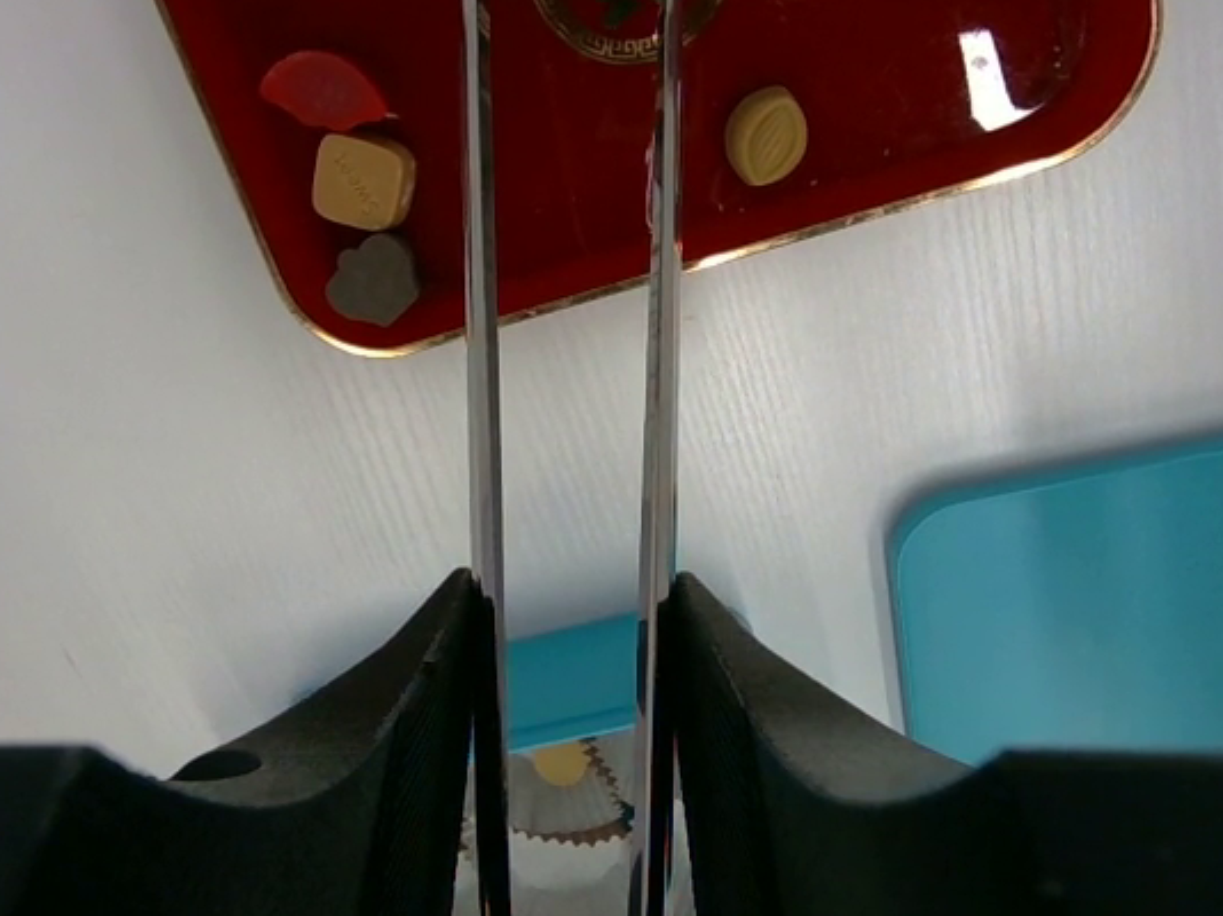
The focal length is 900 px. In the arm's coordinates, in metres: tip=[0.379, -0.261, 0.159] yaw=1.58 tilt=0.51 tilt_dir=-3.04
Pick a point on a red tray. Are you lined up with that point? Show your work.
Red tray: at (889, 67)
Spot straight below the gripper: (600, 379)
Offset right in the image: about 0.077 m
Offset up in the image: about 0.089 m
Image right, in the arm's axes = (cos(yaw), sin(yaw)) = (cos(1.58), sin(1.58)) = (-0.009, 1.000)
Image up, in the arm's axes = (-sin(yaw), cos(yaw)) = (-1.000, -0.009)
Move = offset right * image right + offset up * image up = 0.077 * (-0.009, 1.000) + 0.089 * (-1.000, -0.009) = (-0.090, 0.076) m
Target = tip + move = (0.379, -0.261) + (-0.090, 0.076) = (0.289, -0.185) m
Length of the move = sqrt((-0.090)^2 + 0.076^2) = 0.118 m
Lined up (within 0.02 m)? 0.118 >= 0.02, so no
